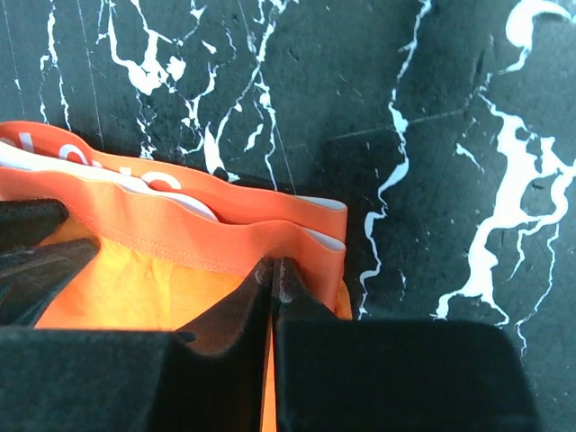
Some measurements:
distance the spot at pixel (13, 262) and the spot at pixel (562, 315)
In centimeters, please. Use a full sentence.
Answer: The Euclidean distance from the spot at pixel (13, 262) to the spot at pixel (562, 315) measures 19.5 cm.
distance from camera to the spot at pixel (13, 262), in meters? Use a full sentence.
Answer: The spot at pixel (13, 262) is at a depth of 0.145 m.
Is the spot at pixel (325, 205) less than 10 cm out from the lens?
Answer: No
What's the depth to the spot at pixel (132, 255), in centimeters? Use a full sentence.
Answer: From the viewpoint of this photo, the spot at pixel (132, 255) is 17.2 cm away.
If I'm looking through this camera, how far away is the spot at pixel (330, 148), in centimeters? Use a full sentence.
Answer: The z-distance from the camera to the spot at pixel (330, 148) is 12.9 cm.
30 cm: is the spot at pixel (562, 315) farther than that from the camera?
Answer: No
